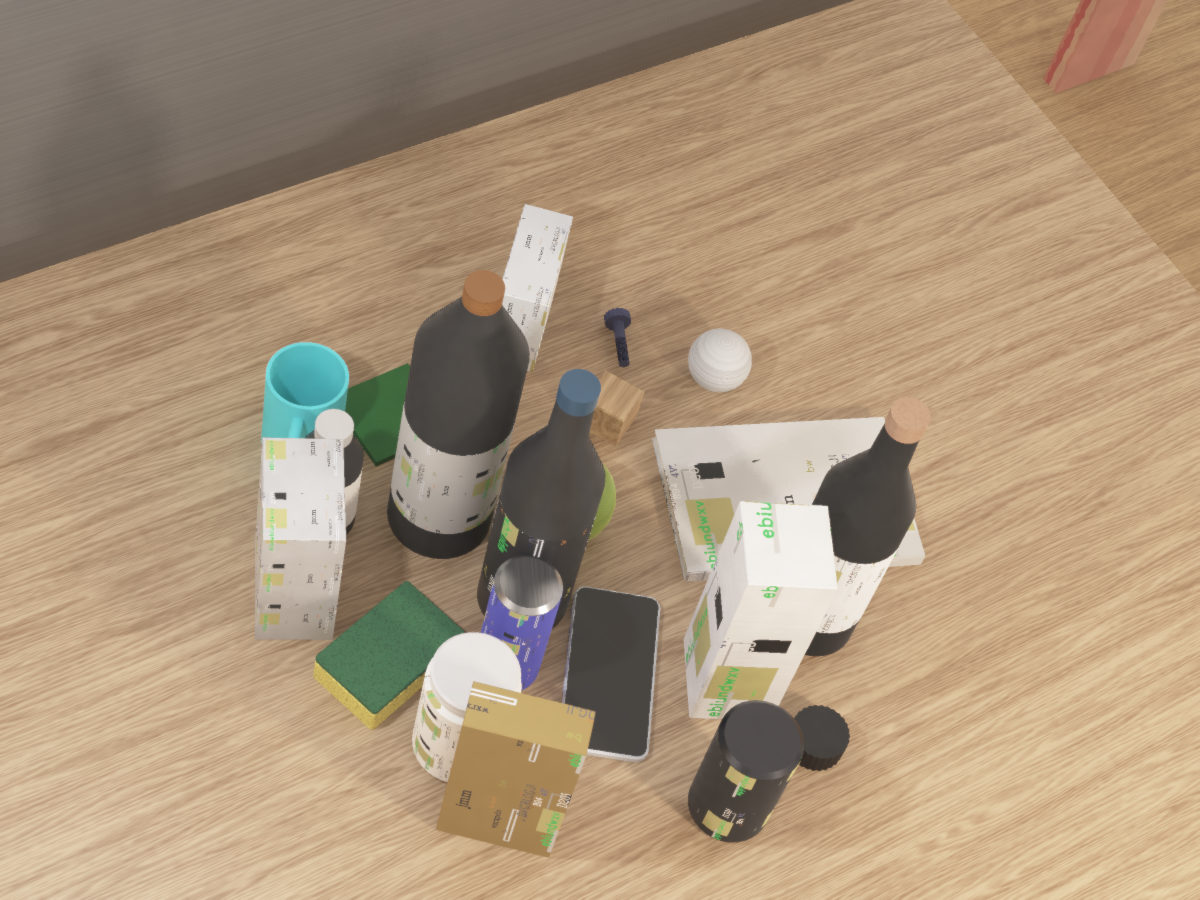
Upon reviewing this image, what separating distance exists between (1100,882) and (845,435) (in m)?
0.445

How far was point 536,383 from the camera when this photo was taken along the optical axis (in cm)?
192.0

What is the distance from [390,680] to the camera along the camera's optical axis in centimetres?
169.5

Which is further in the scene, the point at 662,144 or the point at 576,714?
the point at 662,144

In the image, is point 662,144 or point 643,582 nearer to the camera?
point 643,582

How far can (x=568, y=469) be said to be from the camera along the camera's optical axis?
5.254 ft

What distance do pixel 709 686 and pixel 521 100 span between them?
2.417 feet

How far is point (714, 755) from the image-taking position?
1629 millimetres

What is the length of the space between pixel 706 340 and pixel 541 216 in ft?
0.595

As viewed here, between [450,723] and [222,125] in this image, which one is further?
[222,125]

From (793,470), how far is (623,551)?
174 millimetres

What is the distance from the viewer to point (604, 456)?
1889mm

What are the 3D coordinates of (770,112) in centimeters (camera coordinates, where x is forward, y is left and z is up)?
(215.5, -16.9, 33.5)

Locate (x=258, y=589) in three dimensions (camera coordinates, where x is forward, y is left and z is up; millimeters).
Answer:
(1679, 264, -108)

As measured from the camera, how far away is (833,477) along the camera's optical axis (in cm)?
166.9

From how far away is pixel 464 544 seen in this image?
1.793 m

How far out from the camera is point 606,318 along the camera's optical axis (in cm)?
195.4
